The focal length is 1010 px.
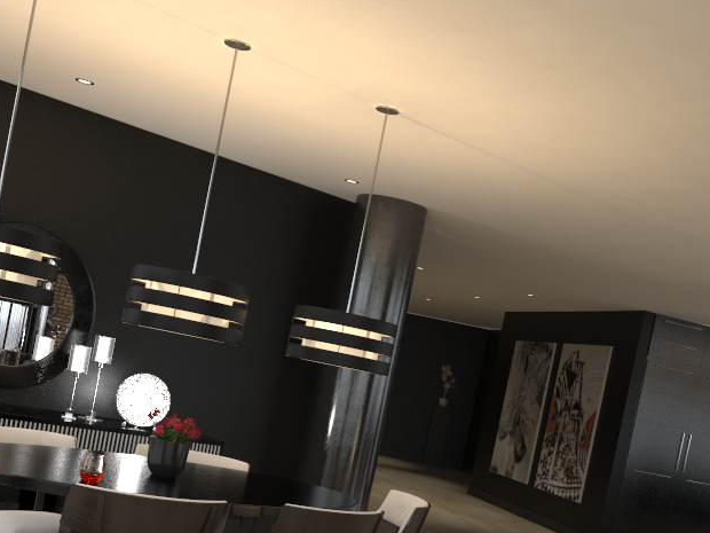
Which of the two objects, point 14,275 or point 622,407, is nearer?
point 14,275

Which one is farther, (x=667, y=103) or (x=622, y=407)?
(x=622, y=407)

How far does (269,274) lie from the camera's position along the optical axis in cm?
775

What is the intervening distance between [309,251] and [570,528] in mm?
5577

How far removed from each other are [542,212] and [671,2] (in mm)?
3767

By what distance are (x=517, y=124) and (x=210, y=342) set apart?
328 cm

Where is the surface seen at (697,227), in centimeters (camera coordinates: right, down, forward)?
(218, -25, 646)

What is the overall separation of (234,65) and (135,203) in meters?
2.57

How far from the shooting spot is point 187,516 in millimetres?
3743

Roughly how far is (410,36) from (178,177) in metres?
3.45

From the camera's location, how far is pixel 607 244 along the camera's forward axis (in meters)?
7.73

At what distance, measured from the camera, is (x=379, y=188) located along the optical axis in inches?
292

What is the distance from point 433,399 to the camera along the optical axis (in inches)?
746

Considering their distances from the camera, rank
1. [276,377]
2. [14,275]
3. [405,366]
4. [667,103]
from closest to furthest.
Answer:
[14,275] → [667,103] → [276,377] → [405,366]

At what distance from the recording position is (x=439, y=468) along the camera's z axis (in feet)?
60.4

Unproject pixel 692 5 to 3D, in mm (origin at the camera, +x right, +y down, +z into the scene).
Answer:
(1062, -812, 3301)

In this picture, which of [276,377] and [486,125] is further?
[276,377]

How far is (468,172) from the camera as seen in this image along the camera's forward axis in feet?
20.7

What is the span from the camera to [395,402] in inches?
746

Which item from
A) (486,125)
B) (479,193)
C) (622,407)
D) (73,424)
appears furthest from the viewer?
(622,407)

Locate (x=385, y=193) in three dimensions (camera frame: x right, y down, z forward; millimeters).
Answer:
(224, -526, 7556)

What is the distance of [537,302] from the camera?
1269 cm

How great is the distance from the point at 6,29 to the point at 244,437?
3.50 m
